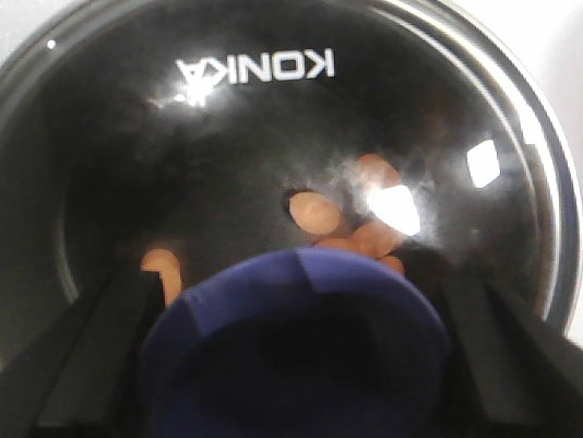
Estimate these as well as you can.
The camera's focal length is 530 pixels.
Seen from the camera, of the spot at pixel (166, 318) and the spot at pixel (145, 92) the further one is the spot at pixel (145, 92).
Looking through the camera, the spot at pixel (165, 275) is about 193mm away.
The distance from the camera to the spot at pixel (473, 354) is 79mm.
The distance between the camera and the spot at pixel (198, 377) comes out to 80mm.
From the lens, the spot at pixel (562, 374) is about 69mm away.
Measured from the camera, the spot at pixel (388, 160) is 173mm away.
